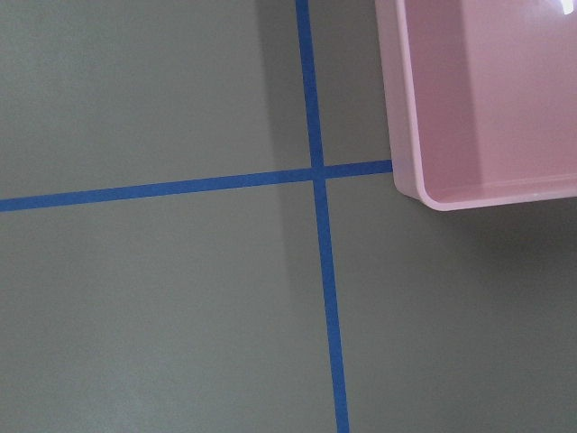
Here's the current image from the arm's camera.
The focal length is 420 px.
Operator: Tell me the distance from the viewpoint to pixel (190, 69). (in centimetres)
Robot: 33.4 cm
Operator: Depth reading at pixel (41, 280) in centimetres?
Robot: 34.7 cm
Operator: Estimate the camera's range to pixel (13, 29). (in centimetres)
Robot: 34.0 cm
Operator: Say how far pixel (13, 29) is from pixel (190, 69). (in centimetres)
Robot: 15.0 cm
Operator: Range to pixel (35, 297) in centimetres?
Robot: 34.7 cm
